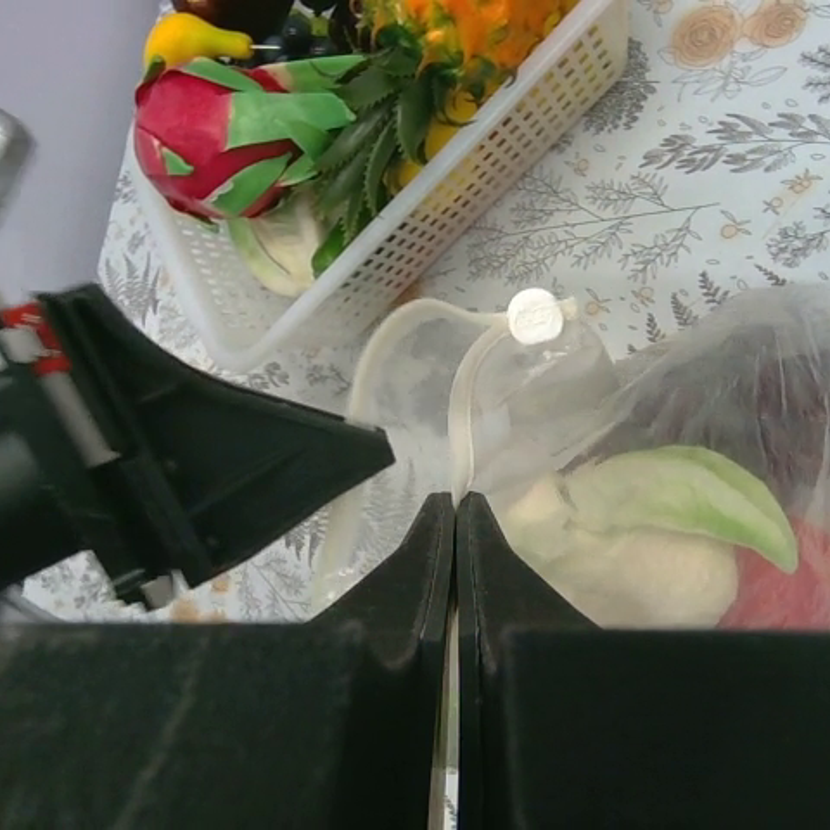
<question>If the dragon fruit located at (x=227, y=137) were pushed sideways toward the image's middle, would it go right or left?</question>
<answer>right</answer>
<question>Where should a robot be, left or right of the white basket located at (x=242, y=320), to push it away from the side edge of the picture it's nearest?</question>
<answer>left</answer>
